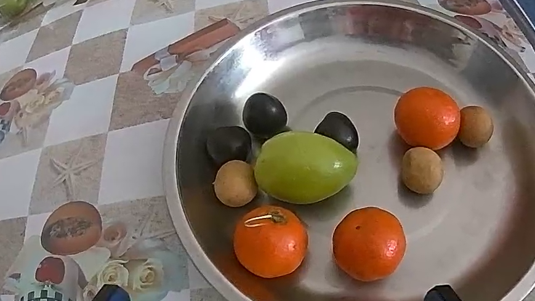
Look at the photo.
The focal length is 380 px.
If you wanted to hide one of these under the other, which would go on top, the green mango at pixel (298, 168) or the steel plate at pixel (486, 234)?
[A] the steel plate
[B] the green mango

A

Suppose the green mango exactly fills one box and the steel plate at pixel (486, 234) exactly fills another. Which box holds the green mango, the smaller box or the bigger box?
[A] the smaller box
[B] the bigger box

A

